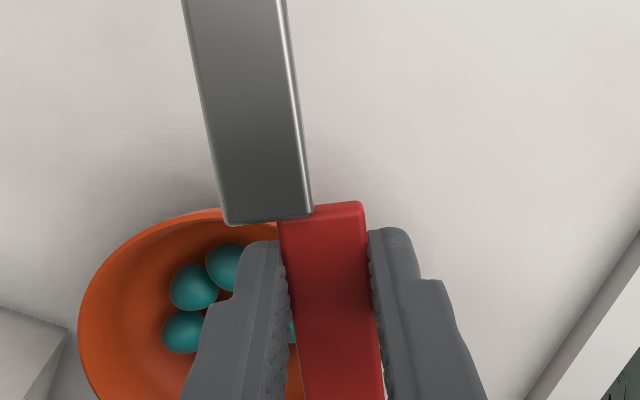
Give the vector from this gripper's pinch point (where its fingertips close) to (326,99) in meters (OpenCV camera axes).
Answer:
(0.001, -0.062, 0.104)

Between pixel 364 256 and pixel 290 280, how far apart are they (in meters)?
0.020

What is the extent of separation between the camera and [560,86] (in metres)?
0.265

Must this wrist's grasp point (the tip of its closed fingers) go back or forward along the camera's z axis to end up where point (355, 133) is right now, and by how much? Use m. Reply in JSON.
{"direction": "forward", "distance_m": 0.110}

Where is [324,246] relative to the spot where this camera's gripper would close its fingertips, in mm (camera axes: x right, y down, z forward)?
(-1, -6, -11)

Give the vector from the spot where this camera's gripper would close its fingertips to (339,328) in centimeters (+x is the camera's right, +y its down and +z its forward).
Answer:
(0.3, 1.6, -0.3)

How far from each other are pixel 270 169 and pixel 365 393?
0.069 metres

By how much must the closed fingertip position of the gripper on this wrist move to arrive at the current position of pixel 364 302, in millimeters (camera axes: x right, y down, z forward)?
(9, 8, -6)

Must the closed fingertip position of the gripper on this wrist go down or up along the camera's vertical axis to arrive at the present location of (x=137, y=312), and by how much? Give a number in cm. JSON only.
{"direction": "down", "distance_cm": 3.5}

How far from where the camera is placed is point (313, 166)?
0.279 m

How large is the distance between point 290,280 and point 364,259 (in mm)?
19

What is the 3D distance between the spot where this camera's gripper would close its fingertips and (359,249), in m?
0.015

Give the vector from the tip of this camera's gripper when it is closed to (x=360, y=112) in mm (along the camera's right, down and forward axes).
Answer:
(16, -56, 107)

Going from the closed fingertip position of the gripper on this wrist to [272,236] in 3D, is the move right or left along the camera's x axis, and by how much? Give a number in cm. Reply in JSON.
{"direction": "left", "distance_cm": 2.4}

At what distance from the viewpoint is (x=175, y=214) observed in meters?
0.287

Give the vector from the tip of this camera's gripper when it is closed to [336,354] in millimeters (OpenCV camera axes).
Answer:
(2, 23, 0)

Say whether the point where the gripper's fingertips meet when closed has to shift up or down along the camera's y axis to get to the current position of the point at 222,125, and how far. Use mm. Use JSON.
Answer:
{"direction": "up", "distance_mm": 35}

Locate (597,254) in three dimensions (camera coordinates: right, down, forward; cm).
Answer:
(13.4, 2.6, 29.6)

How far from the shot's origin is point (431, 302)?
0.121m

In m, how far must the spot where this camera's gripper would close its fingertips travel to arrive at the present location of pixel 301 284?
0.011
